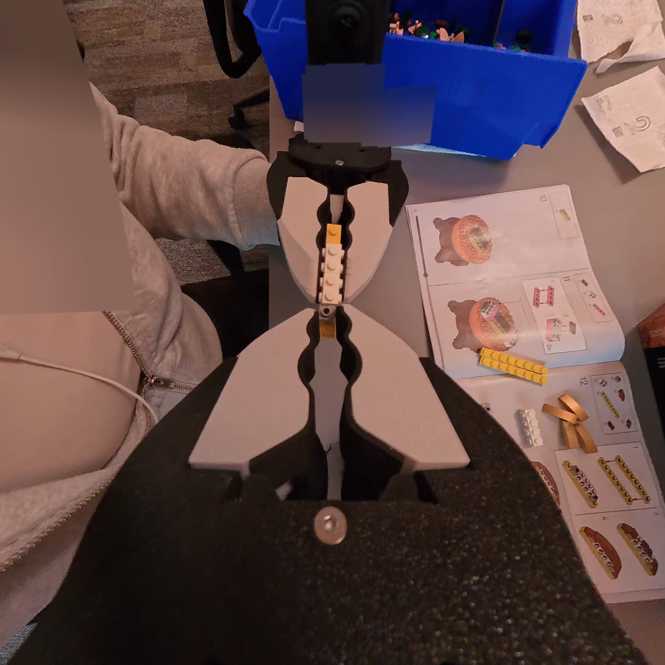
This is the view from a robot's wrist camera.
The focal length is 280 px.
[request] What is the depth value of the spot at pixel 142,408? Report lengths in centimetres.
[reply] 21.8 centimetres
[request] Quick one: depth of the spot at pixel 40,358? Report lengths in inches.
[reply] 6.4 inches
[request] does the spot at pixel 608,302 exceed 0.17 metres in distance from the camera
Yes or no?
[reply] Yes
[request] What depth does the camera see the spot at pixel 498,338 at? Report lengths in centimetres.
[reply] 27.5 centimetres
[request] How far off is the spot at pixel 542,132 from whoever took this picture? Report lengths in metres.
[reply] 0.266 metres
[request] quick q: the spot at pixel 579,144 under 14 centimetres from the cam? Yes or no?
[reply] No
